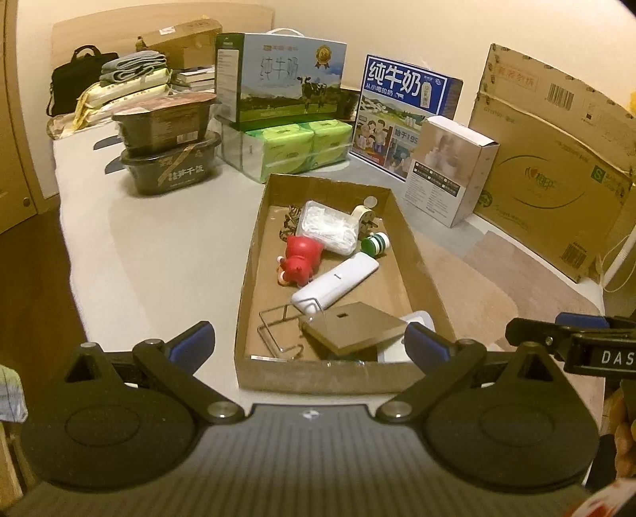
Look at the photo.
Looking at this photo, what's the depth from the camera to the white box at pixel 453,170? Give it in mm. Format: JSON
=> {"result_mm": 494}
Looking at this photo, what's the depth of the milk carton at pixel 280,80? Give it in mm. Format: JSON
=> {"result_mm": 519}
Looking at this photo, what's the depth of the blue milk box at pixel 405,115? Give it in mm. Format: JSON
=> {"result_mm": 601}
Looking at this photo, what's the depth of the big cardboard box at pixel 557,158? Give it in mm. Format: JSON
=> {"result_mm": 420}
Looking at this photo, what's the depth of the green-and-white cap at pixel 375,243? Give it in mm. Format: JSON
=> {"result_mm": 424}
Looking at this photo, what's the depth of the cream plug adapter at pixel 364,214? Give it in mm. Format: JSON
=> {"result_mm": 441}
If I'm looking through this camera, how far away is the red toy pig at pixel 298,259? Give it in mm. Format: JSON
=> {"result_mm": 369}
